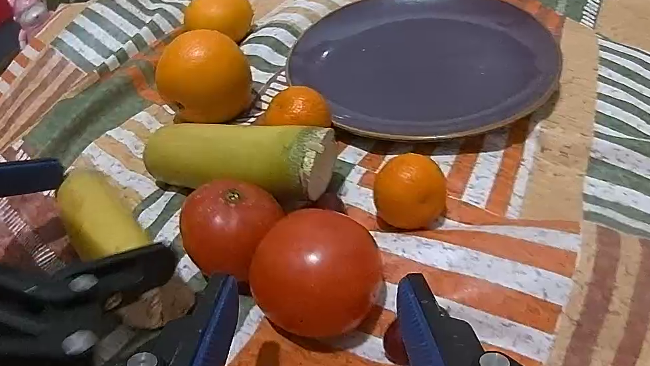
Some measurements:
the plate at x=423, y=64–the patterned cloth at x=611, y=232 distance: 16.8 cm
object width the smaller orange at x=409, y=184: 3.3 cm
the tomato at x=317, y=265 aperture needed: 4.6 cm
